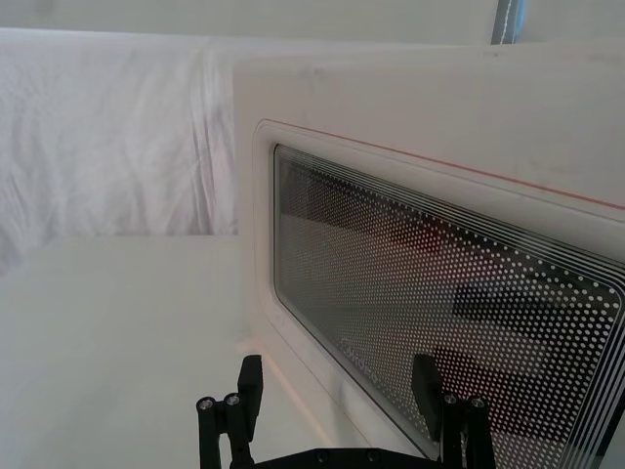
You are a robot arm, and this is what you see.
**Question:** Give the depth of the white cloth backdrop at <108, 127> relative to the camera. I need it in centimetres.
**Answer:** Roughly 60.9 centimetres.

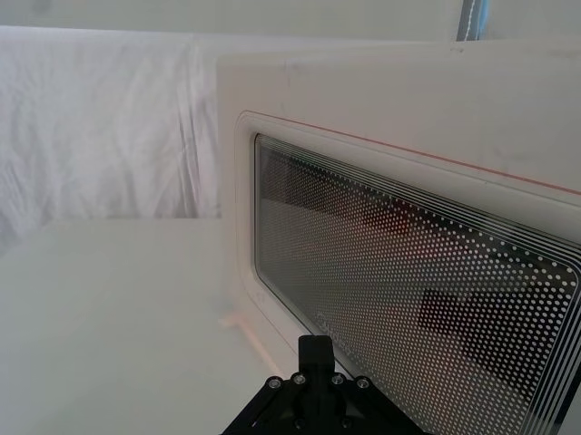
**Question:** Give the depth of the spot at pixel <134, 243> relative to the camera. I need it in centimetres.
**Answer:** Roughly 52.5 centimetres.

